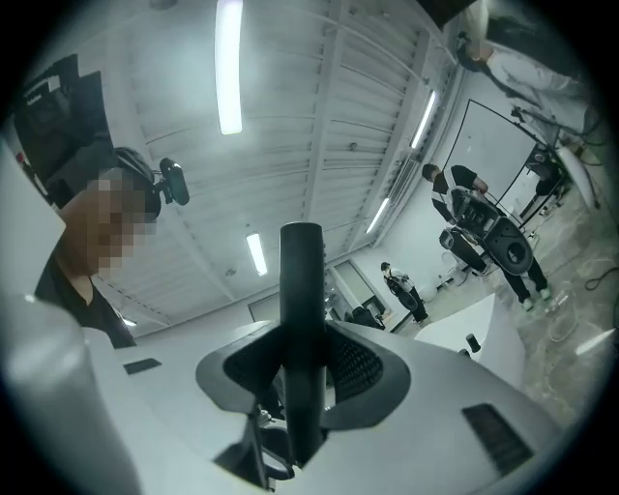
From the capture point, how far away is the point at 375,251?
4802 millimetres

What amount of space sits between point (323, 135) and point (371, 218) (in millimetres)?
2664

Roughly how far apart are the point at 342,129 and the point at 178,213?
2357 millimetres

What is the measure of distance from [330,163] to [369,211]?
70.11 inches

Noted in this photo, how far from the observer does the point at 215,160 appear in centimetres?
122.7

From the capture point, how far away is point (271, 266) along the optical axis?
10.585 ft

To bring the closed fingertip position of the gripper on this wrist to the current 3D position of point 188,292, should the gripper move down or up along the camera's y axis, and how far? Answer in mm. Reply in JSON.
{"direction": "down", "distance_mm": 803}

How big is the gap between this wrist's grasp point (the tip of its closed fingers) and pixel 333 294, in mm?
4098

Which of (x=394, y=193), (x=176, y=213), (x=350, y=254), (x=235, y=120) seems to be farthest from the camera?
(x=350, y=254)

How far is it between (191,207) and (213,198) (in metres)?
0.289

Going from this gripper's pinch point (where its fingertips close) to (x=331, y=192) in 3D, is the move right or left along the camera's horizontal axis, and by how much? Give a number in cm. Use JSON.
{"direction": "right", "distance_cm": 43.2}

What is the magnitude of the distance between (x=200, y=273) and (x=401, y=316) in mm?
4949

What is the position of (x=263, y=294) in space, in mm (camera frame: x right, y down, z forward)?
(-1130, 1162, 3602)

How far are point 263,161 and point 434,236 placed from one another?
4246mm

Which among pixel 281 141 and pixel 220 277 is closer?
pixel 281 141

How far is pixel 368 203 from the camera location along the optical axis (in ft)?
10.336

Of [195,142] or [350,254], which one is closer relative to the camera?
[195,142]

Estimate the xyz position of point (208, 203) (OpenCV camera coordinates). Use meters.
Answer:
(-1.191, -0.554, 1.526)

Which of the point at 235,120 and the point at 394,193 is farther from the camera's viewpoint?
the point at 394,193

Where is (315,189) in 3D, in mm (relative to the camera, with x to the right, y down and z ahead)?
(122, -866, 2039)

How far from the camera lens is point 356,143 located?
189.3 centimetres

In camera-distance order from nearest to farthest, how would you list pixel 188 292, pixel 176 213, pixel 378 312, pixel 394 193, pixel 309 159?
pixel 176 213
pixel 309 159
pixel 188 292
pixel 394 193
pixel 378 312

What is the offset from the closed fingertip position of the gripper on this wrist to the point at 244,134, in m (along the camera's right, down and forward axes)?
(-0.633, -1.216, 1.086)

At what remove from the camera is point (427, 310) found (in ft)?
9.038

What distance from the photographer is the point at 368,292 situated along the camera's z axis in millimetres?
4057

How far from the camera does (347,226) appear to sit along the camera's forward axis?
12.050ft

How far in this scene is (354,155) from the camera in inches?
81.44
